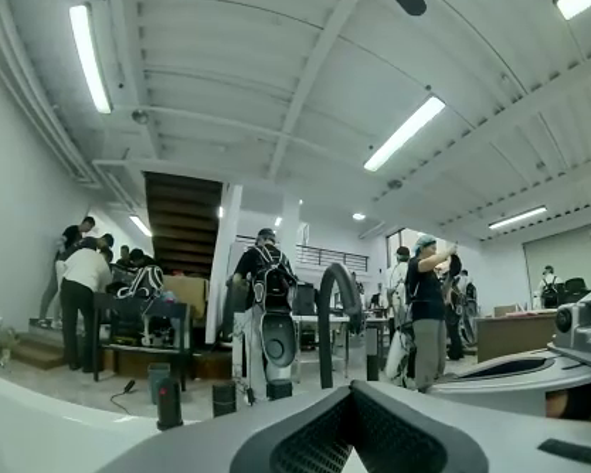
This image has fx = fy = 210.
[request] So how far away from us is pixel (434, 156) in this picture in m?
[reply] 2.48 m
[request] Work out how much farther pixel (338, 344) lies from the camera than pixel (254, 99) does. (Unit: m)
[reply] 0.62 m
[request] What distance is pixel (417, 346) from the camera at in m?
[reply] 1.34 m
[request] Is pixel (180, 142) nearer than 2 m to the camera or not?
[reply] no
